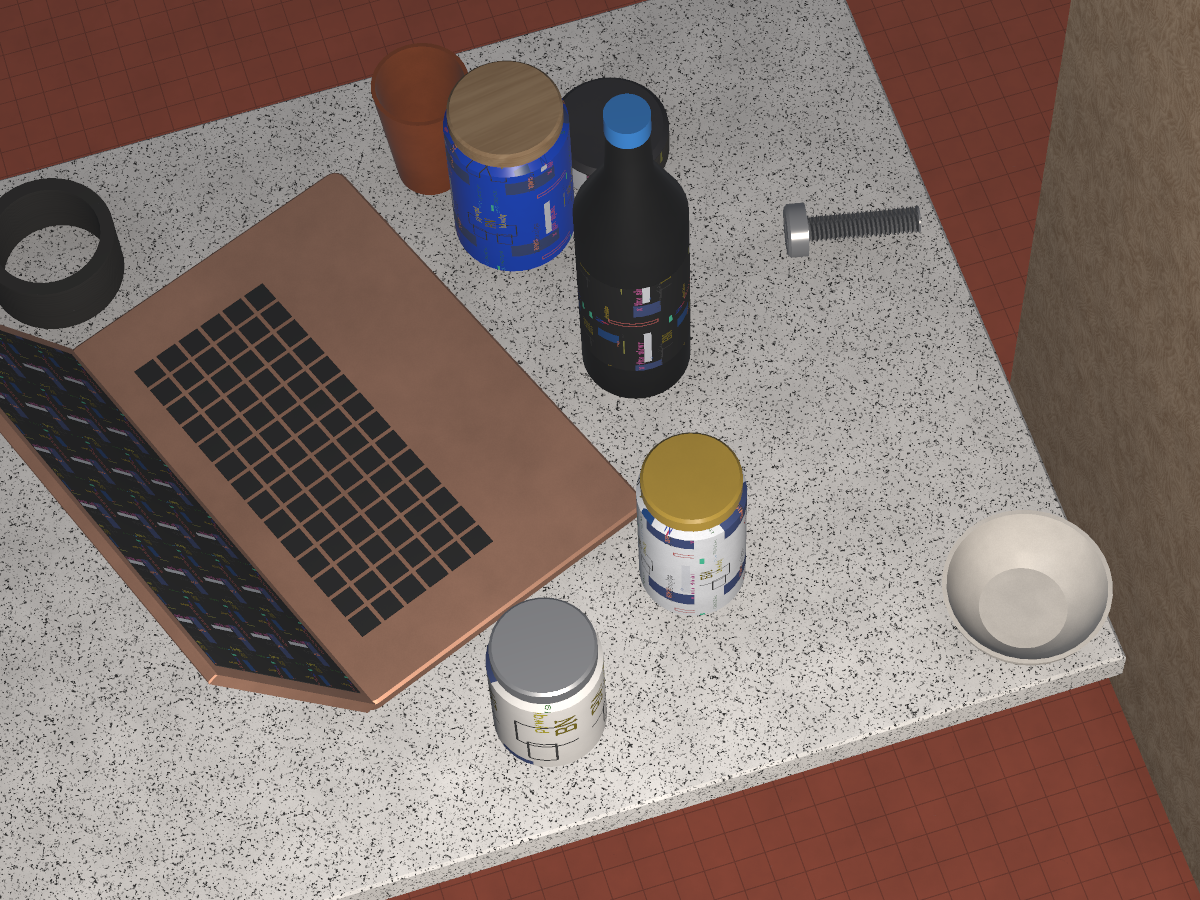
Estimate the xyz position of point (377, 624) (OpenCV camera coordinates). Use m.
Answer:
(-0.149, 0.116, 2.299)

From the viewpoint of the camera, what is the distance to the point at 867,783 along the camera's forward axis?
3.218m

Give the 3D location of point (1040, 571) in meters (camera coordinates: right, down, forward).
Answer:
(0.296, 0.082, 2.313)

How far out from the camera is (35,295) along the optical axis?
7.828 ft

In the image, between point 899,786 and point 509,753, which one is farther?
point 899,786

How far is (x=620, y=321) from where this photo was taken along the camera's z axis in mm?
2294

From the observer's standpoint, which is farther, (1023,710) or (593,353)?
(1023,710)

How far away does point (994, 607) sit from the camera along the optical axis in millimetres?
2302

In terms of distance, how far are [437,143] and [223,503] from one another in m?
0.293

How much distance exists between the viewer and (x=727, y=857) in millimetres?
3188

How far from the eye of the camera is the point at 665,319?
90.68 inches

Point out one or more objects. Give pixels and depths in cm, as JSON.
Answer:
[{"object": "laptop", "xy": [311, 458], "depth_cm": 236.0}, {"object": "cup", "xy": [417, 111], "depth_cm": 245.9}]

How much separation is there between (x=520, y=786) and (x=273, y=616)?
197 mm

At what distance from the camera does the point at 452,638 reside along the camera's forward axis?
7.527 feet

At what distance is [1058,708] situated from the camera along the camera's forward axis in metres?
3.248

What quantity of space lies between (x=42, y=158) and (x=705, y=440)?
1.528 meters

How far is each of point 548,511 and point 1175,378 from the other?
66.3cm

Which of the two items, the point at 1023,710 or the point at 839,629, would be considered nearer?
the point at 839,629
